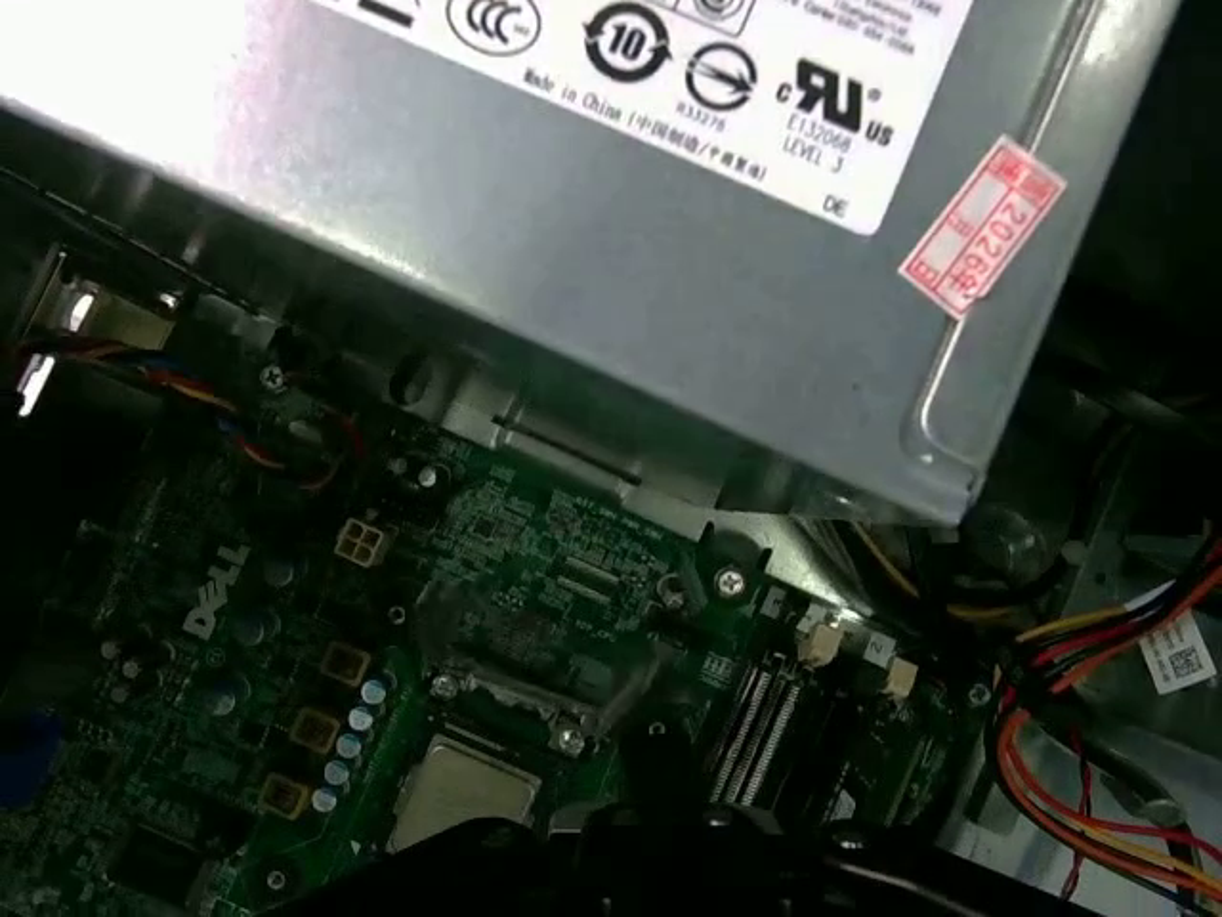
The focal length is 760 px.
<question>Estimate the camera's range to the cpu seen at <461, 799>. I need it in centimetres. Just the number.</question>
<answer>19.2</answer>
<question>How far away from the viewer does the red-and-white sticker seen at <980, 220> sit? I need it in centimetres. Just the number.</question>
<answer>6.3</answer>
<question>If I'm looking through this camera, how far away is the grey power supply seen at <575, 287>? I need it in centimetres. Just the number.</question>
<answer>6.2</answer>
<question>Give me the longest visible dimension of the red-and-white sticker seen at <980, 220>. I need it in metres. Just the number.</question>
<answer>0.015</answer>
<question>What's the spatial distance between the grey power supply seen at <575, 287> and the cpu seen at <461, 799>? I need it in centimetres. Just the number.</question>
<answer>16.8</answer>
